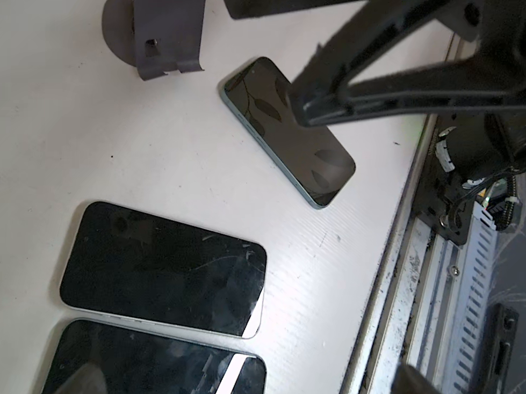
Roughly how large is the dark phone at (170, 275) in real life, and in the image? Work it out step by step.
Real span ≈ 14.1 cm
Edge pixels: (72, 250), (258, 299)
Apparent span = √((258 − 72)² + (299 − 250)²) = 192 px
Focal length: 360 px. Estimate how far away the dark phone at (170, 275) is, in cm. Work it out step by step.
Depth = focal length × real span / apparent span = 360 × 14.1 / 192 = 26.4 cm
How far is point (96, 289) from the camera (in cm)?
24.3
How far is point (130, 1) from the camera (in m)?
0.336
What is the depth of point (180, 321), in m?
0.257
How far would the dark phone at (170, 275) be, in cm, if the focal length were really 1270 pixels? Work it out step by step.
Depth = focal length × real span / apparent span = 1270 × 14.1 / 192 = 93.3 cm
